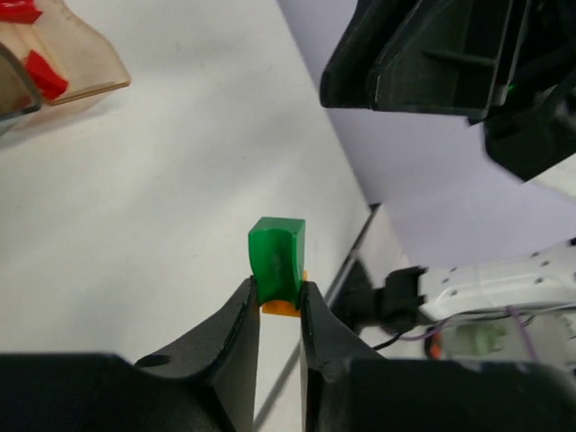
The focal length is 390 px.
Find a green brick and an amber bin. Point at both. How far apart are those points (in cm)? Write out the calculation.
Green brick: pixel (279, 254), depth ≈ 13.0 cm
Amber bin: pixel (88, 74), depth ≈ 33.2 cm
Gap across the image ≈ 22.8 cm
Depth gap = 33.2 - 13.0 = 20.2 cm
Total distance = √(gap across the image² + depth gap²) = √(22.8² + 20.2²) = 30.5 cm
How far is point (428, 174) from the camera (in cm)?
76.6
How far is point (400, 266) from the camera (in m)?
0.87
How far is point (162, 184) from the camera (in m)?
0.41
